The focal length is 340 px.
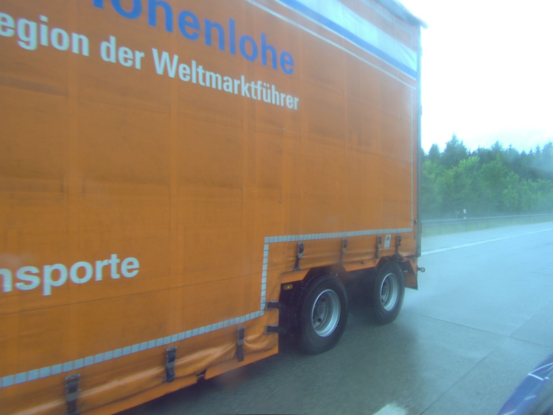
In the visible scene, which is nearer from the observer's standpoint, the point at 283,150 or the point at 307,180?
the point at 283,150

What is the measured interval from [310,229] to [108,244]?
5.76 ft

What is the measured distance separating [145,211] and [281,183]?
121cm

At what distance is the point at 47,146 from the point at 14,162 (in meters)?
0.18

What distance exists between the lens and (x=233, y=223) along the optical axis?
8.77 feet

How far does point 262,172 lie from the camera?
2.87 metres

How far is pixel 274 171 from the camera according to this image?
9.59ft

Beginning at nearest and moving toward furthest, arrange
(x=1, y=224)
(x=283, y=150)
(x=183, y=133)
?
(x=1, y=224) < (x=183, y=133) < (x=283, y=150)

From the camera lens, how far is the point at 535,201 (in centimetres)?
4882

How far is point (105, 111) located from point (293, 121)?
156cm

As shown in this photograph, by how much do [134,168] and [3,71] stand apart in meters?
0.81

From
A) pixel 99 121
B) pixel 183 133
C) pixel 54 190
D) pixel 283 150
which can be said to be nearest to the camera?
pixel 54 190

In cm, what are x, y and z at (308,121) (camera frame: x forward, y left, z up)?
(317, -29, 76)

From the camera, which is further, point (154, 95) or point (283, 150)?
point (283, 150)

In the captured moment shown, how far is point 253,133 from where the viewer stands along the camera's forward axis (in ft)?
9.14

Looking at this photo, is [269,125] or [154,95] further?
[269,125]

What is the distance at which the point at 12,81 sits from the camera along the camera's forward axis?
1743 millimetres

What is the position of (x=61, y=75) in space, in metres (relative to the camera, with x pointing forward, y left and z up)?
(1.88, 1.21, 0.71)

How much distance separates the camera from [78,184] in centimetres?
196

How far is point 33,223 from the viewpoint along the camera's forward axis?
5.90ft

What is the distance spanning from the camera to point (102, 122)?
205 centimetres

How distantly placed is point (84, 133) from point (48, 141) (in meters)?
0.19

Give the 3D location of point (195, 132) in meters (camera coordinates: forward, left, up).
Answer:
(2.45, 0.58, 0.52)
